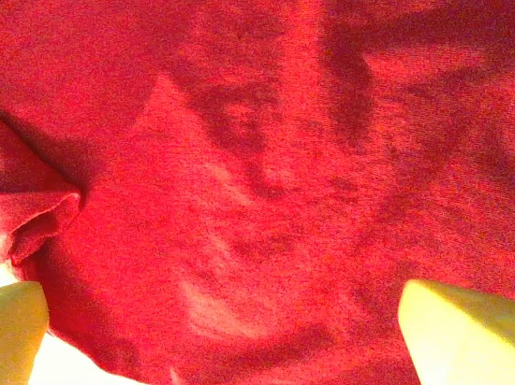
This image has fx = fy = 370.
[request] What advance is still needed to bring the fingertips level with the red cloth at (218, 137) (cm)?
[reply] about 7.6 centimetres
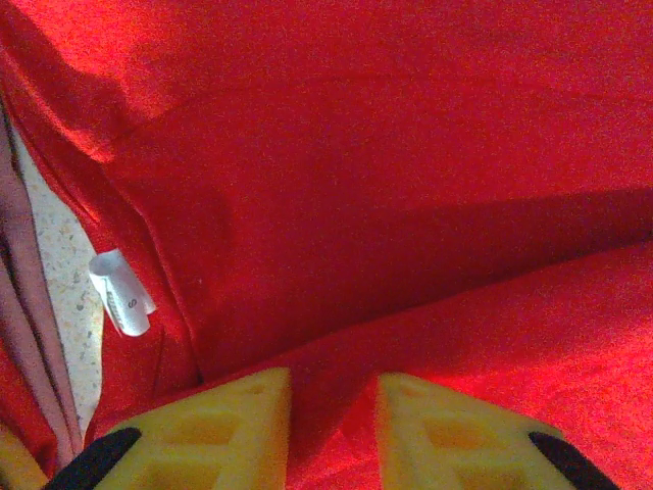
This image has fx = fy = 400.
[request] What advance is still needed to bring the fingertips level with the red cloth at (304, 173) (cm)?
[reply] about 5.0 centimetres
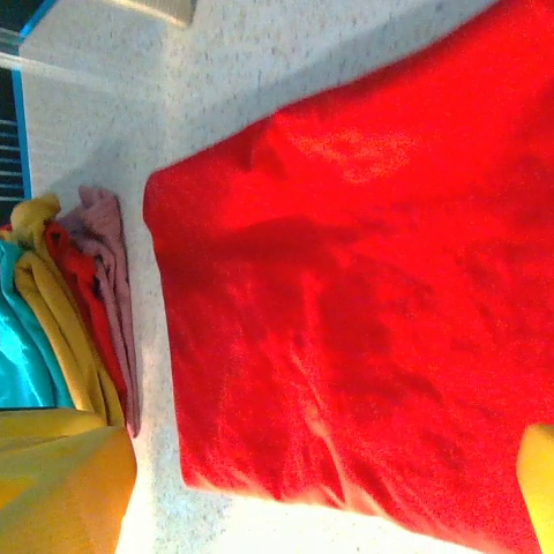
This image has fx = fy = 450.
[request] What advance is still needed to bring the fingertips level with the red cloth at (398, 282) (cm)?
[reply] about 10.4 centimetres
